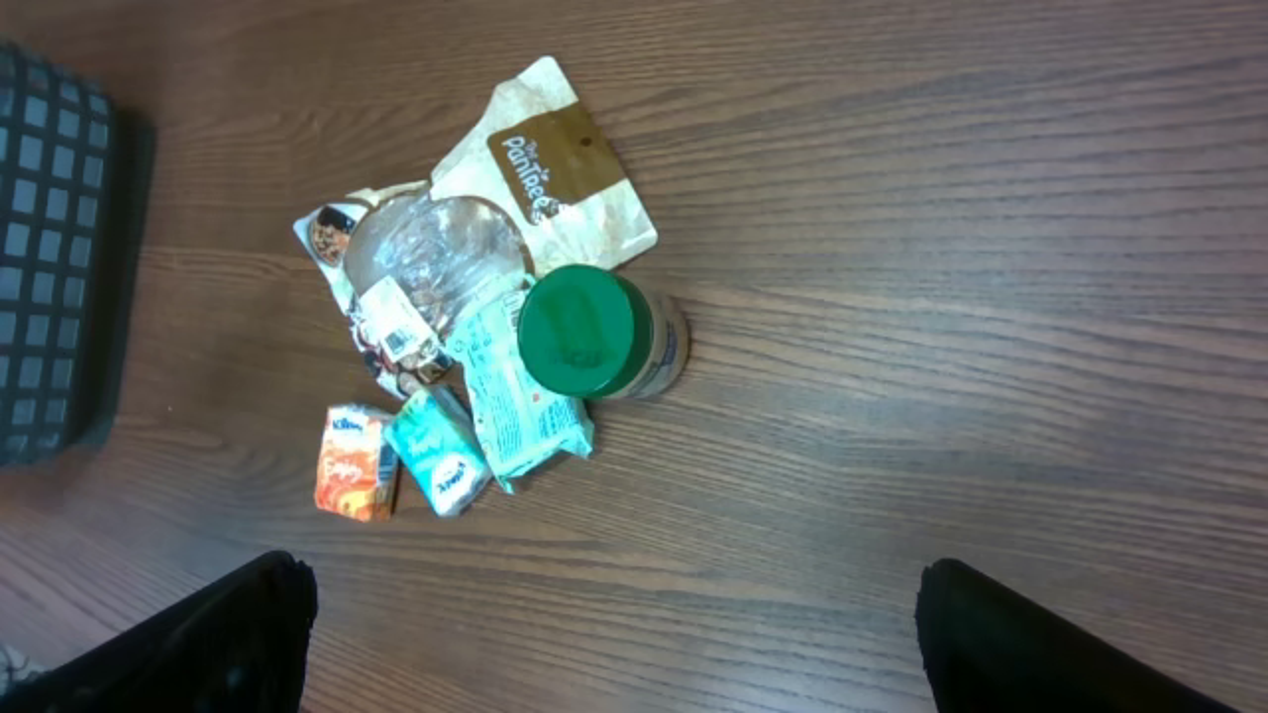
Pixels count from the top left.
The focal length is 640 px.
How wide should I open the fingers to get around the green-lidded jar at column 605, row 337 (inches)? 2.4 in
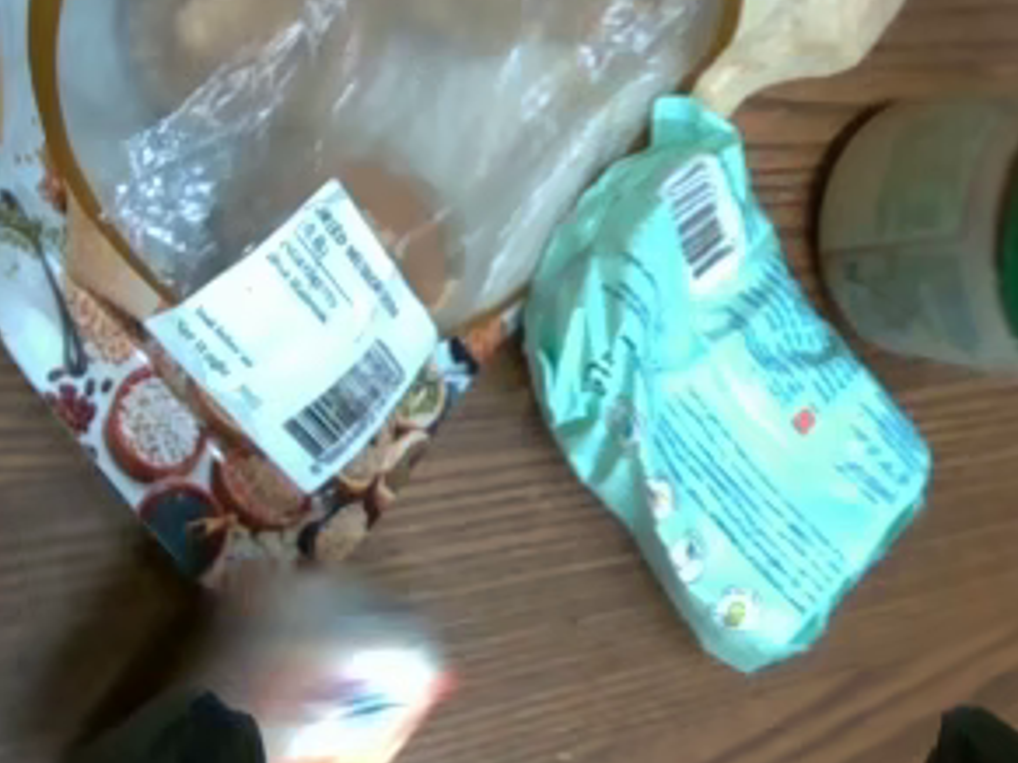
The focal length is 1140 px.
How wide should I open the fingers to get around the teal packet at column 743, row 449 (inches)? 2.7 in
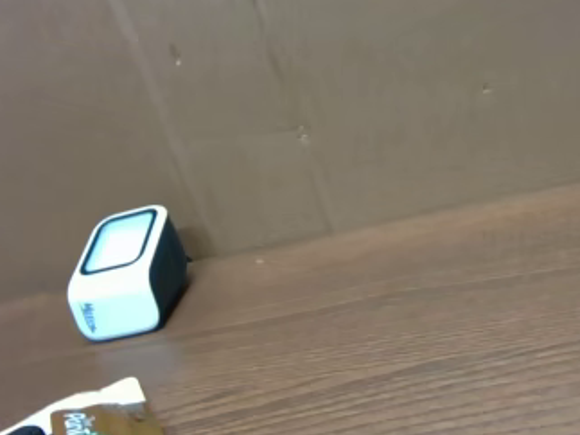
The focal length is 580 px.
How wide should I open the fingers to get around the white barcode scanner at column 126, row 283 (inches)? 4.6 in
